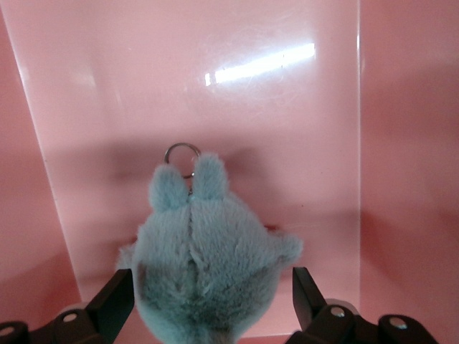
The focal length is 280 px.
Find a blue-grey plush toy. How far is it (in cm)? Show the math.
Location: (209, 272)
Opposite edges: (138, 312), (246, 205)
Apparent size = √((246 − 138)² + (312 − 205)²) = 152 px
Real size ≈ 7.9 cm
Depth = focal length × real size ÷ apparent size = 280 × 7.9 ÷ 152 = 14.6 cm
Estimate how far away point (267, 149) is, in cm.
18.5
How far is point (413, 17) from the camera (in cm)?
12.2
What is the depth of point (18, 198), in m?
0.173
